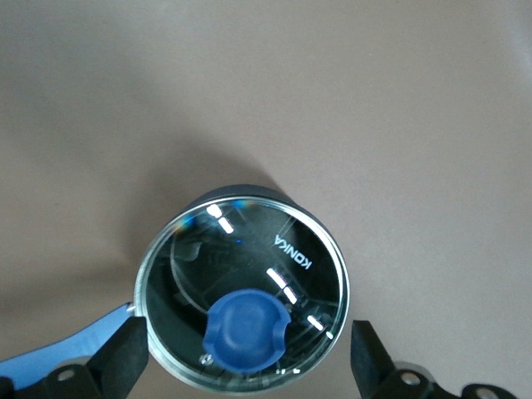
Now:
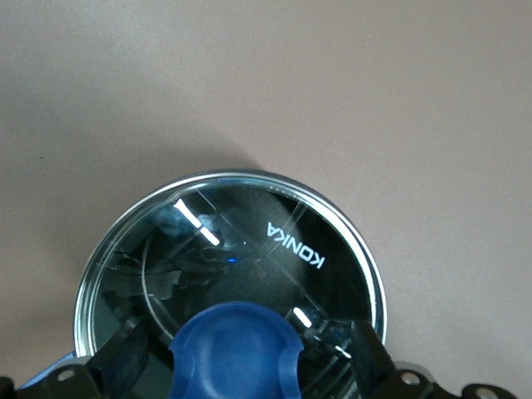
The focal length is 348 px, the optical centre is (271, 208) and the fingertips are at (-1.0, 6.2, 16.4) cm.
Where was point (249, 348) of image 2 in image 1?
[255, 317]
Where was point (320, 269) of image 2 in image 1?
[307, 269]
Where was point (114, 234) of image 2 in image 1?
[168, 232]
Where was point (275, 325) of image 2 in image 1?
[275, 306]
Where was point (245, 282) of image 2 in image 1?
[252, 266]
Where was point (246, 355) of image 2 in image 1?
[253, 321]
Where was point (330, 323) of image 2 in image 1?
[309, 301]
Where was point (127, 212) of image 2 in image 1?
[178, 219]
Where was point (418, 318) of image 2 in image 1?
[376, 304]
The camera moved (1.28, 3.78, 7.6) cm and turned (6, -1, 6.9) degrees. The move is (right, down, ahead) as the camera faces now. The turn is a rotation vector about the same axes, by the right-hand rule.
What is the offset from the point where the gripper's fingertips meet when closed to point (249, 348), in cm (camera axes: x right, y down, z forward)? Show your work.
Match in image 1: (255, 317)
Lens distortion: small
With the camera's turn undone = (255, 317) rotated by (-6, 1, -6.9) degrees = (277, 359)
Parallax in x = 277 − 249 = 28 px
Pixels from centre = 277 − 271 = 6 px
Depth = (focal length × move right − pixels from centre × move ahead) ÷ parallax = (348 × 1.28 − 6 × 7.6) ÷ 28 = (445.44 − 45.6) ÷ 28 = 399.84 ÷ 28 = 14.3 cm
Right of the camera = (x − centre x) × depth ÷ focal length = (249 − 271) × 14.3 ÷ 348 = -0.9 cm
Down from the camera = (y − centre y) × depth ÷ focal length = (348 − 208) × 14.3 ÷ 348 = 5.8 cm
From the fingertips = (right, down, depth) − fingertips = (-0.9, 5.8, 14.3) − (-1.0, 6.2, 16.4) = (0.1, -0.4, -2.1) cm
Would closing now pinch that exact spot? yes
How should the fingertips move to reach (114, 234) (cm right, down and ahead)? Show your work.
Match in image 1: (168, 232)
Lens distortion: small
With the camera's turn undone = (168, 232) rotated by (-6, 1, -6.9) degrees = (179, 281)
Parallax in x = 179 − 114 = 65 px
Pixels from centre = 179 − 271 = -92 px
Depth = (focal length × move right − pixels from centre × move ahead) ÷ parallax = (348 × 1.28 − (-92) × 7.6) ÷ 65 = (445.44 − (-699.2)) ÷ 65 = 1144.64 ÷ 65 = 17.6 cm
Right of the camera = (x − centre x) × depth ÷ focal length = (114 − 271) × 17.6 ÷ 348 = -7.9 cm
Down from the camera = (y − centre y) × depth ÷ focal length = (234 − 208) × 17.6 ÷ 348 = 1.3 cm
From the fingertips = (right, down, depth) − fingertips = (-7.9, 1.3, 17.6) − (-1.0, 6.2, 16.4) = (-6.9, -4.9, 1.2) cm
Would closing now pinch that exact spot? no
